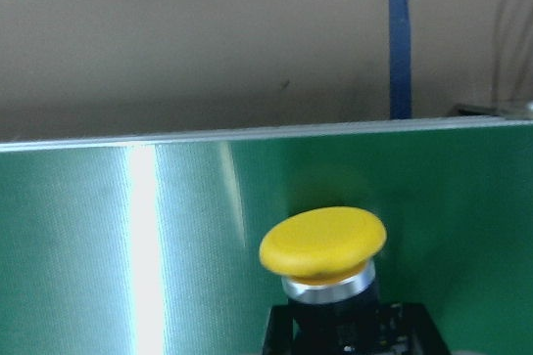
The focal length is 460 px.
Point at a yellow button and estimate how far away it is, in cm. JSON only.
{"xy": [323, 245], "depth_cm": 13.9}
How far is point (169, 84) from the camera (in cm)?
22.3
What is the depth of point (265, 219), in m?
0.163
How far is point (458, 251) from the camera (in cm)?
16.4
